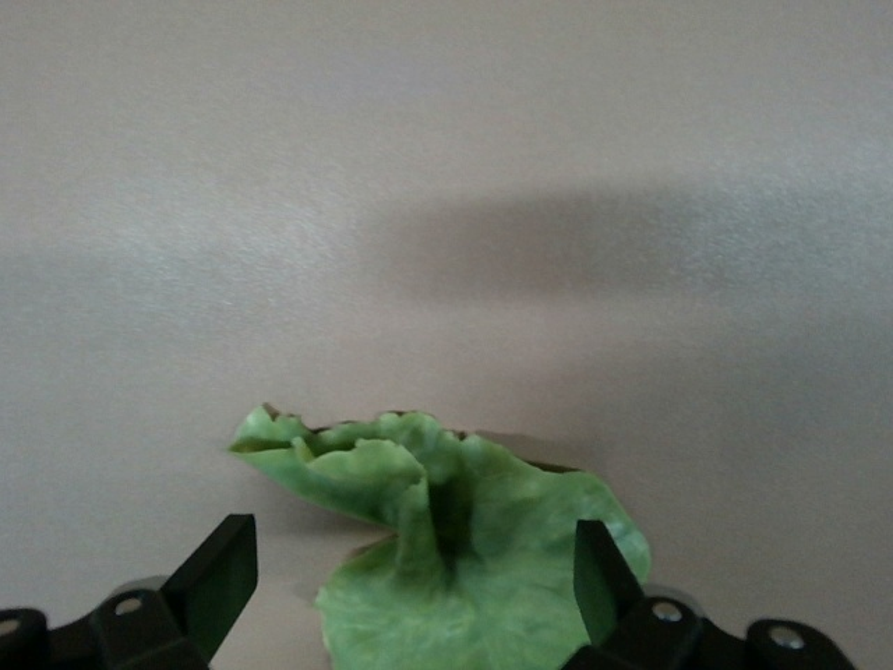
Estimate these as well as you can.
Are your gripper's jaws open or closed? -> The jaws are open, with a wide gap between them.
how far do I still have to push forward to be even with the lettuce at (490, 572)
Answer in cm. -> 0.8
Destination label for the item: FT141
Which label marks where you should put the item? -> FT141
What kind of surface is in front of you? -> It is a plain, smooth, greyish-beige surface with a slight sheen.
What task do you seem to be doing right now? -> I seem to be reaching to pick up a lettuce leaf.
Does the lettuce at (490, 572) lie left or right of the jaws? -> right
Would you say the end effector should go up or down, in its camera view, to point directly at the lettuce at (490, 572)? -> down
